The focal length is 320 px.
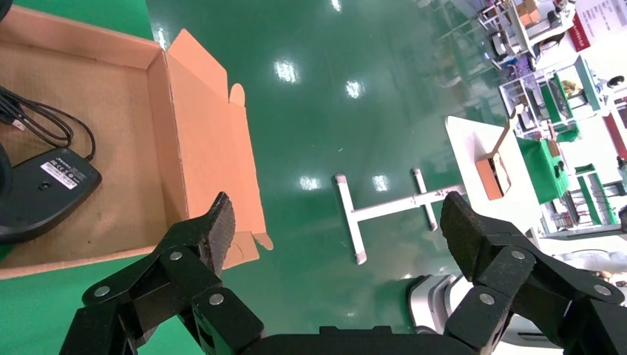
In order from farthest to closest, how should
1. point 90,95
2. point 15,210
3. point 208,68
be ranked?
1. point 208,68
2. point 90,95
3. point 15,210

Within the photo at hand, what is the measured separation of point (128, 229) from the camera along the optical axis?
1.267ft

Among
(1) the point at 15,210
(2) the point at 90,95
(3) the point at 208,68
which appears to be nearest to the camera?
(1) the point at 15,210

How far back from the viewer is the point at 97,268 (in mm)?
356

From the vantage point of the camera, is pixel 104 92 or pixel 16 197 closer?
pixel 16 197

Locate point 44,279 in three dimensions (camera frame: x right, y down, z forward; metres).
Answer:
(-0.273, 0.099, 0.322)

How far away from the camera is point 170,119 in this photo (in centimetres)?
42.8

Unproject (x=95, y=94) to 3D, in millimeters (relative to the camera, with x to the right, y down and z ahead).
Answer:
(-274, -108, 397)

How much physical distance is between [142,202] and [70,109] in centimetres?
13.4

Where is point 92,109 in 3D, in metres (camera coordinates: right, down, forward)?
(-0.274, -0.088, 0.391)

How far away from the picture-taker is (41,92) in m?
0.359

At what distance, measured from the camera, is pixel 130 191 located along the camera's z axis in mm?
399

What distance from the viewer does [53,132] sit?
1.171ft

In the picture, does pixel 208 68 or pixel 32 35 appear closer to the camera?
pixel 32 35

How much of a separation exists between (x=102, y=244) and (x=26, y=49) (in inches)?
9.23

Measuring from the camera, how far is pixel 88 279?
0.347 meters

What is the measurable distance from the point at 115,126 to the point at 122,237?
5.49 inches

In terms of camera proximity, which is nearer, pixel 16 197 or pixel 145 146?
pixel 16 197

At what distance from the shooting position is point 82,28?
362 mm

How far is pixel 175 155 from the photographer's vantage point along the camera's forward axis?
1.375 feet

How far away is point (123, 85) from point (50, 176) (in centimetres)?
15.4

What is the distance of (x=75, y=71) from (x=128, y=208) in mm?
177

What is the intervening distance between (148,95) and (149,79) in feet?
0.076
